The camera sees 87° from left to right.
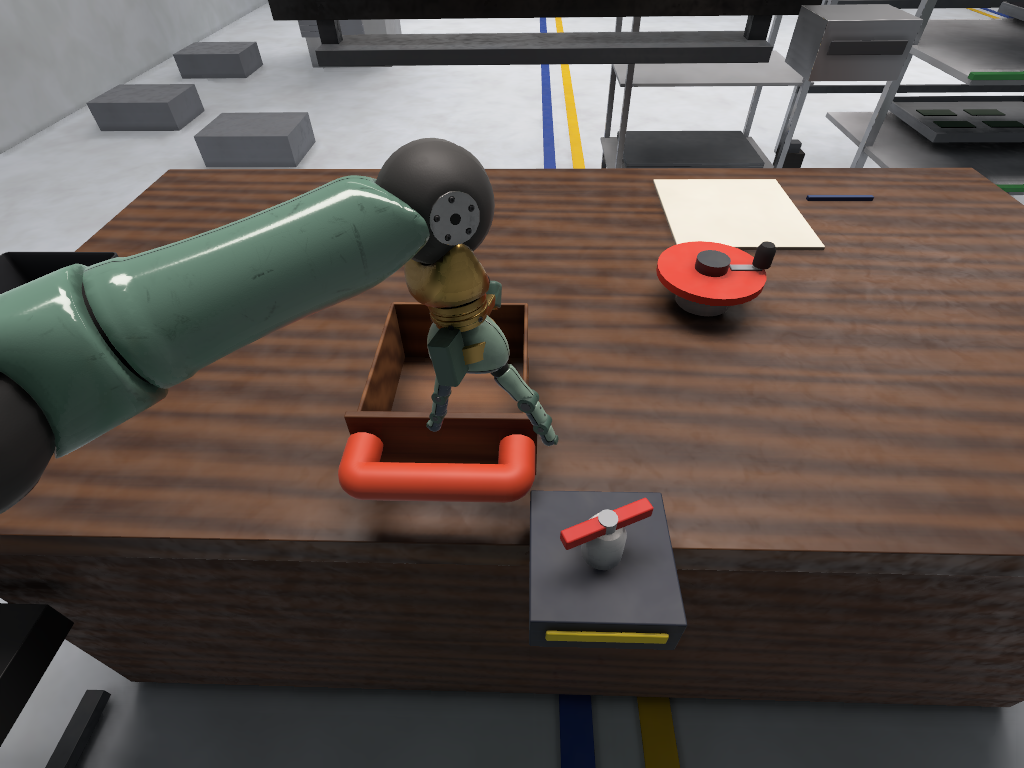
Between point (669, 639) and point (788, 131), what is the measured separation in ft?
7.144

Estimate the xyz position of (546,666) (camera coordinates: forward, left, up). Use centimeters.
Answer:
(105.1, -6.7, -55.0)

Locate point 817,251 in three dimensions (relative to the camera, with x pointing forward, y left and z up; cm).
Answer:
(103.3, -58.4, 25.3)

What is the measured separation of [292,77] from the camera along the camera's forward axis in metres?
4.534

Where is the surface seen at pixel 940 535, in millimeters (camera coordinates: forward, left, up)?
(606, -481, -170)

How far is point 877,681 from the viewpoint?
105.4 cm

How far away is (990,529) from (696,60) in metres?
1.368

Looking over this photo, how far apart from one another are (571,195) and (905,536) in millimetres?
906

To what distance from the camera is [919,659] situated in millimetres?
967

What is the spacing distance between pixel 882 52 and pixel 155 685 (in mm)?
2249

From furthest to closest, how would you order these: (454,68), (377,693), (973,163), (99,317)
1. (454,68)
2. (973,163)
3. (377,693)
4. (99,317)

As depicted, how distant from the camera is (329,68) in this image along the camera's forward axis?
185.40 inches

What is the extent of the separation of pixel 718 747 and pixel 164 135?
14.592 feet

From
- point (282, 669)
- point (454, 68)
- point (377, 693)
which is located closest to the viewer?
point (282, 669)

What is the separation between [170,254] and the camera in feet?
0.826

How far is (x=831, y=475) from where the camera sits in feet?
2.184

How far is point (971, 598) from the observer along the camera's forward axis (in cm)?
79.3

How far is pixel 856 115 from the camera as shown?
2.466m

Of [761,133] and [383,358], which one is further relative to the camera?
[761,133]

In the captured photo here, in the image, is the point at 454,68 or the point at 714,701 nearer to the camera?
the point at 714,701

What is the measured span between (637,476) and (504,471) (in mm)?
202

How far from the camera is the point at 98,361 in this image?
0.767ft

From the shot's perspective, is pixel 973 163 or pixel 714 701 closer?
pixel 714 701
